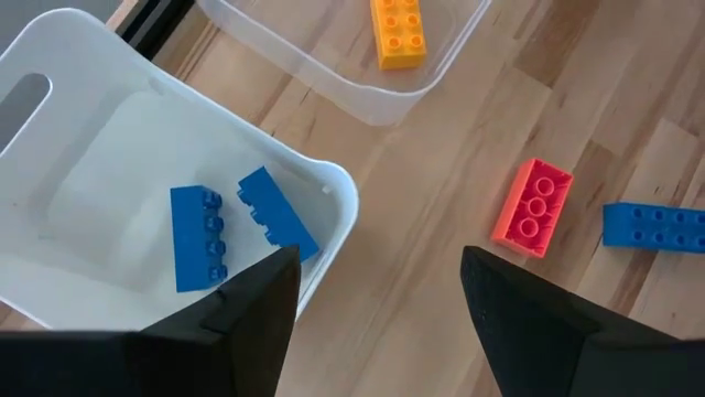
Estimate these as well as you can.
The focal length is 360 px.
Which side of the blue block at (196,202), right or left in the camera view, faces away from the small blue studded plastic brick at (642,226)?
left
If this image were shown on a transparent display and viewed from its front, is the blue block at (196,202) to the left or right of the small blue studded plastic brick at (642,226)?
left
